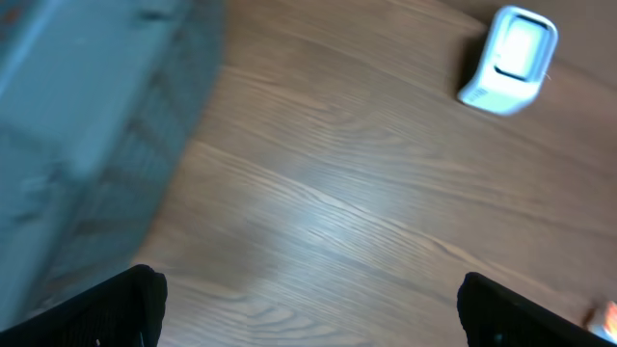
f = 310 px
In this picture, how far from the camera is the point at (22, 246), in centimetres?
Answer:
approx. 13.2cm
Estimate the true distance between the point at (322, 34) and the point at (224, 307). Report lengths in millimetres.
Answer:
approx. 409mm
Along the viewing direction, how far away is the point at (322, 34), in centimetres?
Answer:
approx. 47.3cm
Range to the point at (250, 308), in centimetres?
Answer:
approx. 39.7cm
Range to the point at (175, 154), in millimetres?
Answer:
approx. 350mm
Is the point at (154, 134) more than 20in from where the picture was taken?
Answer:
no
